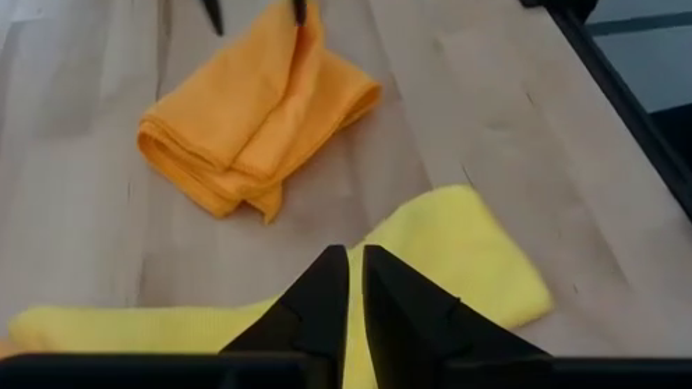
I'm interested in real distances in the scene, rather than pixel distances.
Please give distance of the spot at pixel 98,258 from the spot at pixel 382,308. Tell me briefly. Looks like 23.7 centimetres.
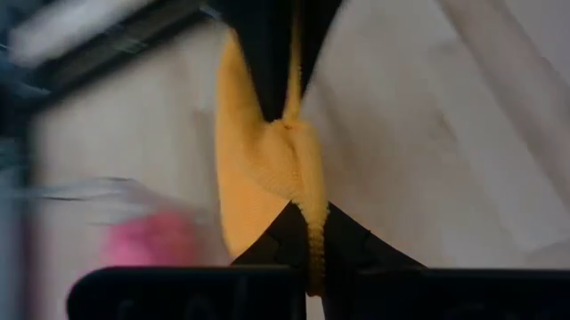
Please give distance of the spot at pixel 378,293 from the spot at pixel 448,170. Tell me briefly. Looks like 22.8 centimetres.
